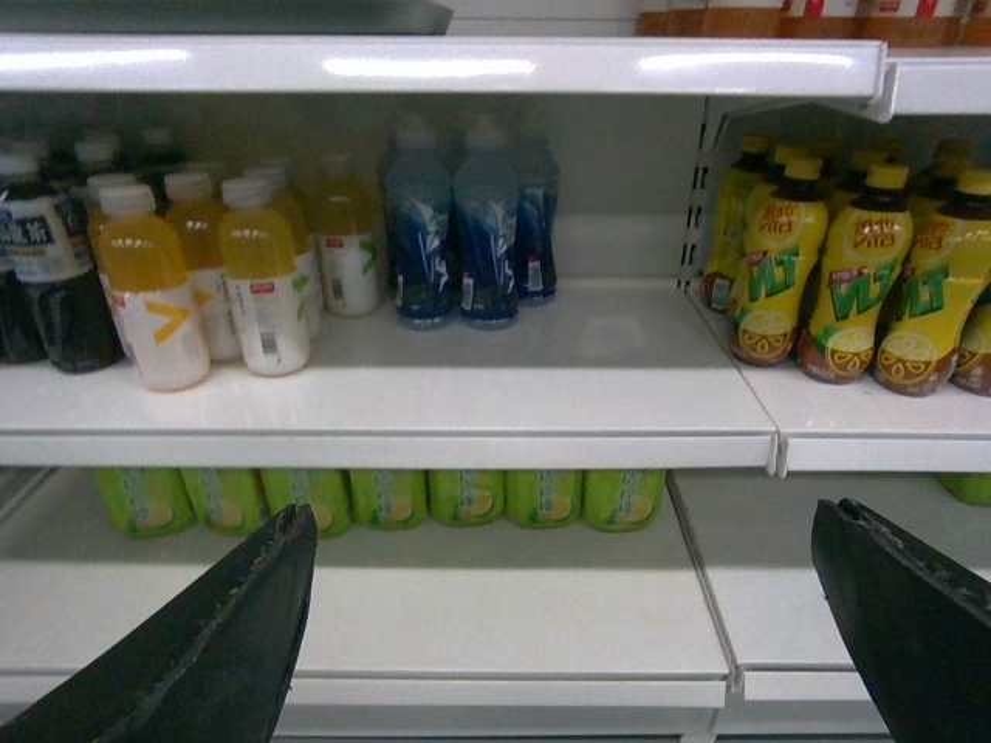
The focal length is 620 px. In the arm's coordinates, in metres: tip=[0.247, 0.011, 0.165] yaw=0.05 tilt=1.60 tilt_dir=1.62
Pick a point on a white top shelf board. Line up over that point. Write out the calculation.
White top shelf board: pixel (135, 62)
Going straight down, the gripper lands: below the picture
Gap right in the picture ≈ -0.252 m
Gap up in the picture ≈ 0.357 m
Picture right, in the arm's axes = (cos(yaw), sin(yaw)) = (cos(0.05), sin(0.05)) = (0.999, 0.050)
Picture up, in the arm's axes = (-sin(yaw), cos(yaw)) = (-0.050, 0.999)
Move = gap right × picture right + gap up × picture up = -0.252 × (0.999, 0.050) + 0.357 × (-0.050, 0.999) = (-0.270, 0.344) m
New position = tip + move = (0.247, 0.011) + (-0.270, 0.344) = (-0.023, 0.355) m
Length of the move = √((-0.270)² + 0.344²) = 0.437 m
Lined up to begin with (within 0.02 m)? 0.437 ≥ 0.02, so no
